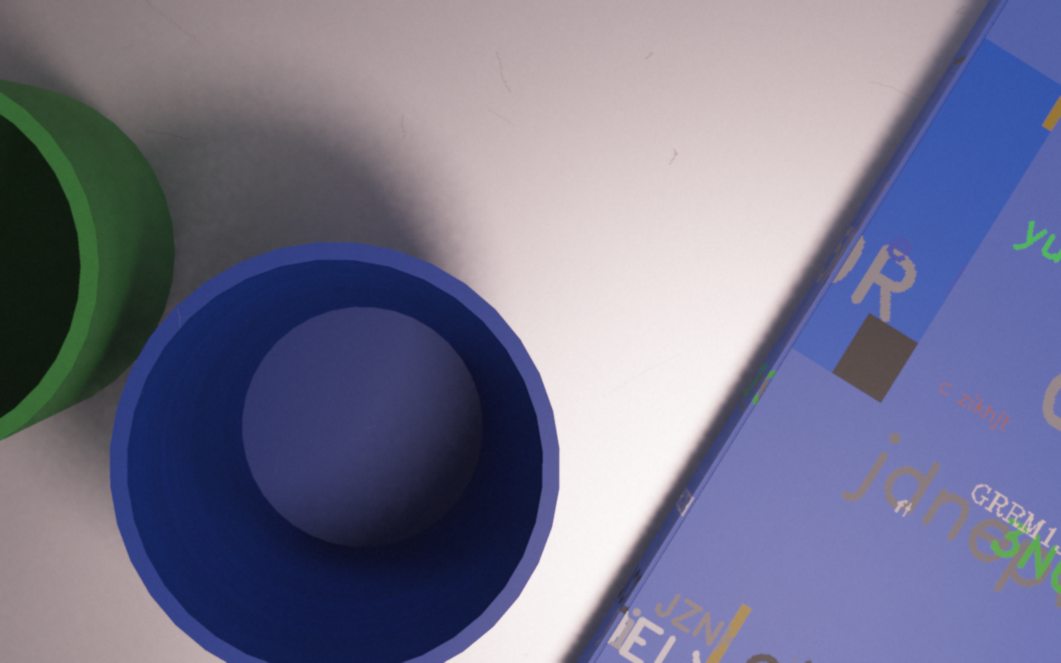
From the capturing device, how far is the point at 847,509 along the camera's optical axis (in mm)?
557

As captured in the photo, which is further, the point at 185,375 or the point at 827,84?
the point at 827,84

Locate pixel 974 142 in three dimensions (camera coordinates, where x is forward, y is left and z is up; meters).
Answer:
(0.553, -0.087, 0.037)

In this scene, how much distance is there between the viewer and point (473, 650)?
0.579 metres

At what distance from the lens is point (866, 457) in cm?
55.6

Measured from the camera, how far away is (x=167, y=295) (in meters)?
0.573

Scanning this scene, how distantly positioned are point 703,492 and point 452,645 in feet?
0.275

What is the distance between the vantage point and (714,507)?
55.6 centimetres

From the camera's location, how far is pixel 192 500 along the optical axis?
52.7 cm

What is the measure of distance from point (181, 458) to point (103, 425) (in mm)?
55

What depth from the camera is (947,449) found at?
1.824 ft

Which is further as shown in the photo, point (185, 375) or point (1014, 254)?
point (1014, 254)

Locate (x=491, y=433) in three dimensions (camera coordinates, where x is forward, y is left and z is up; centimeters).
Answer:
(55.7, 0.8, -2.0)

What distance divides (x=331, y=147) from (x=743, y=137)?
8.3 centimetres

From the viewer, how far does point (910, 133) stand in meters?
0.566

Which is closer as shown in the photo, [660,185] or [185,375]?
[185,375]

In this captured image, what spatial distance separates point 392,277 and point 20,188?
103 mm
